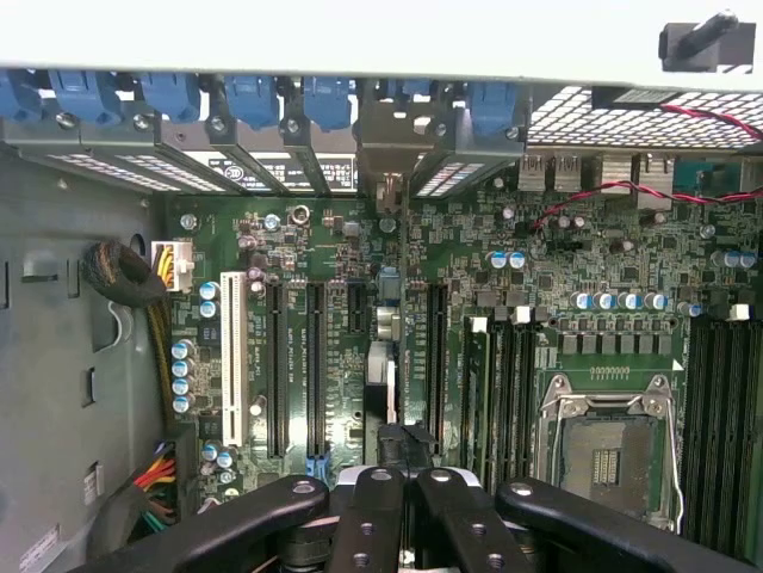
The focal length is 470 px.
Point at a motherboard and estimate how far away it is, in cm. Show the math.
Pixel: (513, 328)
Endpoints: (173, 319), (753, 362)
Size in the image = sqrt((753 - 173)**2 + (362 - 319)**2) = 582 px
Actual size ~ 30.9 cm
Distance from the camera = focal length * actual size / size in the image = 470 * 30.9 / 582 = 25.0 cm
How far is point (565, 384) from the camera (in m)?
0.249
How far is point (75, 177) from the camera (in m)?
0.168
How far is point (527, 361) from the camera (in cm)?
24.6
